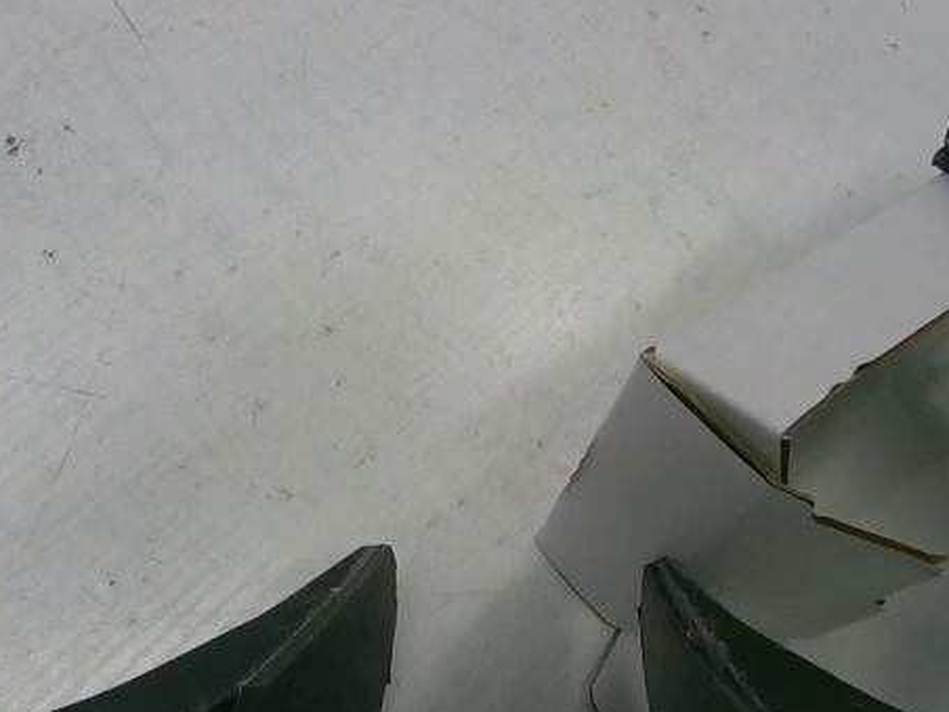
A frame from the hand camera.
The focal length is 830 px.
Horizontally, the paper box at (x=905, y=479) is offset from the gripper to the right.
Measured from the camera, the paper box is 218 millimeters away.
